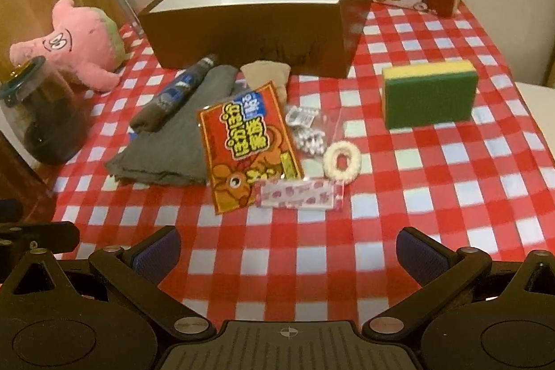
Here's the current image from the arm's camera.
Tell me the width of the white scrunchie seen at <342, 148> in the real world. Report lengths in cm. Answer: It's about 4.1cm across.
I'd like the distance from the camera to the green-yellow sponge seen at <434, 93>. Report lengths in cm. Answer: The green-yellow sponge seen at <434, 93> sits about 34.7cm away.
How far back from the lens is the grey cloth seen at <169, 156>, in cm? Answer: Roughly 38.8cm.
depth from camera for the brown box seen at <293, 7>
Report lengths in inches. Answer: The depth is 15.5in.
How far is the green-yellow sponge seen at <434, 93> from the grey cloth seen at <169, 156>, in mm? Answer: It comes to 320mm.
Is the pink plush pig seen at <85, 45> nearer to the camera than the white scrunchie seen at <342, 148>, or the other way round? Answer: I'd say the white scrunchie.
